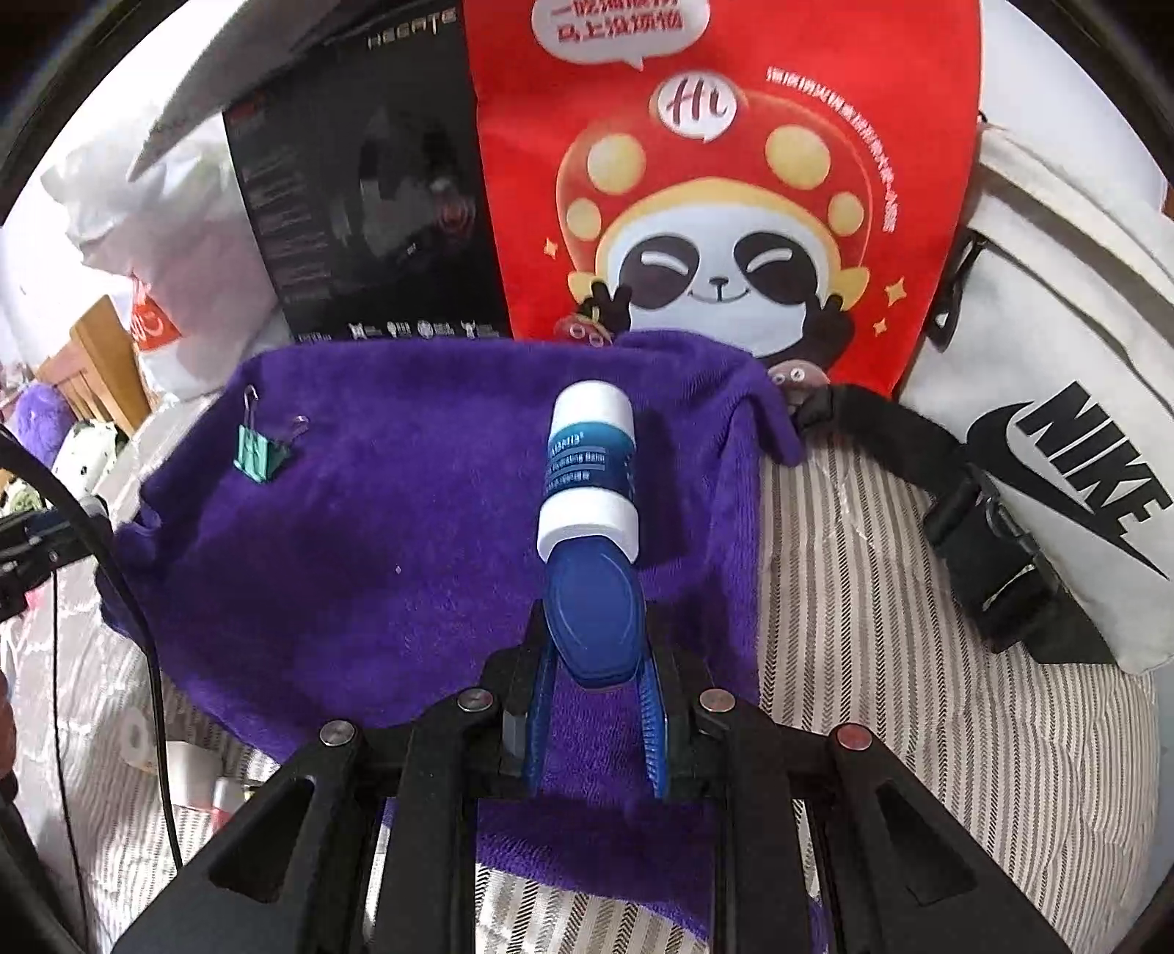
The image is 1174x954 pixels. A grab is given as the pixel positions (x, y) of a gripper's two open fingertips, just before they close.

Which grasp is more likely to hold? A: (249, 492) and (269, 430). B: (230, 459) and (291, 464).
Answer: B

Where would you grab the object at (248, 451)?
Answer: [[224, 459], [307, 454]]

